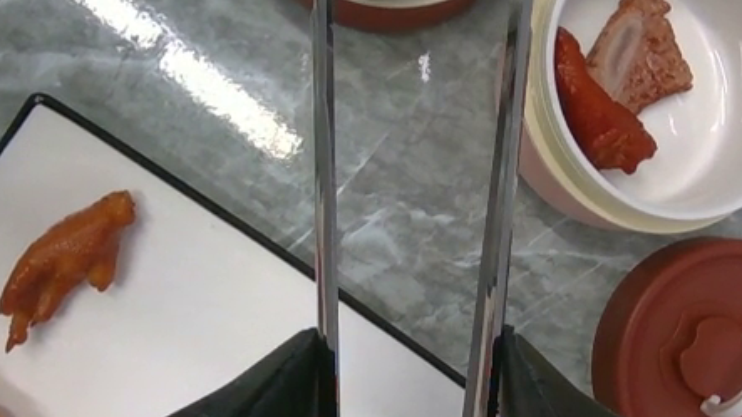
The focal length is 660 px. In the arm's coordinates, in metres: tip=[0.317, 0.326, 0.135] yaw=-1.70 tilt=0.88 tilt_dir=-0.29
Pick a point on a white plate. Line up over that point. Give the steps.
White plate: pixel (205, 300)
Going straight down, the gripper lands at: (367, 308)
Offset right in the picture ≈ -0.061 m
Offset up in the picture ≈ 0.003 m
Picture right, in the arm's axes = (cos(yaw), sin(yaw)) = (cos(-1.70), sin(-1.70)) = (-0.129, -0.992)
Picture up, in the arm's axes = (-sin(yaw), cos(yaw)) = (0.992, -0.129)
Move = offset right × picture right + offset up × picture up = -0.061 × (-0.129, -0.992) + 0.003 × (0.992, -0.129) = (0.011, 0.060) m
Goal = tip + move = (0.317, 0.326) + (0.011, 0.060) = (0.328, 0.386) m
Distance to move = √(0.011² + 0.060²) = 0.061 m
Already lined up (within 0.02 m)? 0.061 ≥ 0.02, so no
